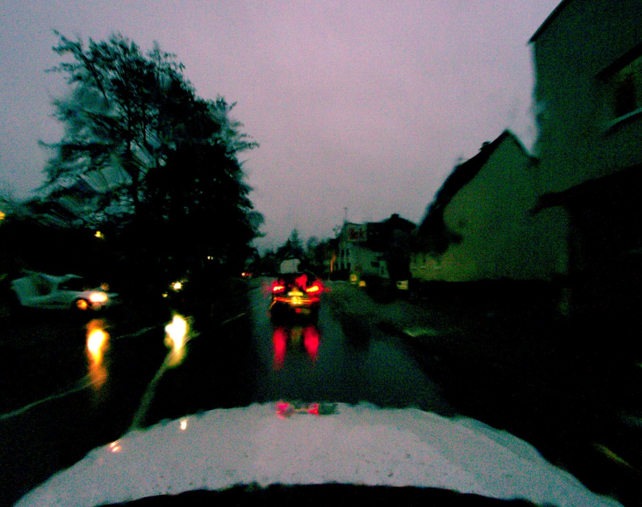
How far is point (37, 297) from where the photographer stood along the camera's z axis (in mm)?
12643

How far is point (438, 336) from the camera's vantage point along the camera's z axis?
294 inches

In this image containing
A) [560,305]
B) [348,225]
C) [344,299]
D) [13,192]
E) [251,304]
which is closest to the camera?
[560,305]

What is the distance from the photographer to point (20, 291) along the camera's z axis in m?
12.6

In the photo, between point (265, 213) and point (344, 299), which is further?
point (265, 213)

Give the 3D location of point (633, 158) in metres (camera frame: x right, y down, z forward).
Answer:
(6.34, -1.89, 7.47)

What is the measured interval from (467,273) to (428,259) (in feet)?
12.0

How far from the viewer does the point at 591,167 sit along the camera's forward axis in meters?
8.61

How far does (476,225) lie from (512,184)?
319 cm

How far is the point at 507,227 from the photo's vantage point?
65.5ft

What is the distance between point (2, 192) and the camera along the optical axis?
21.4 m

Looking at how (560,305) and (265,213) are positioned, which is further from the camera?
(265,213)

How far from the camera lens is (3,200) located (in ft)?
70.7

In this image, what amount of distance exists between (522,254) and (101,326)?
2109 centimetres

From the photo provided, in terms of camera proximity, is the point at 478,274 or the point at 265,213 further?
the point at 265,213

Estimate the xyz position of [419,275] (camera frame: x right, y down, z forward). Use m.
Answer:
(6.89, 1.55, 24.78)

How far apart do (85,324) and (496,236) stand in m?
19.8

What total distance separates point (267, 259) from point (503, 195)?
14528 millimetres

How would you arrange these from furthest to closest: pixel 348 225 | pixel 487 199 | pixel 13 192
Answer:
1. pixel 348 225
2. pixel 13 192
3. pixel 487 199

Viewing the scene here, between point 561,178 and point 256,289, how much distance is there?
9.74 metres

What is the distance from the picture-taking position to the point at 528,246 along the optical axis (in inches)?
793

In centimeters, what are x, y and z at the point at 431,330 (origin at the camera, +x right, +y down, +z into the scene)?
(263, 182, 836)

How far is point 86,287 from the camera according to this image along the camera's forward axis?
12.9m
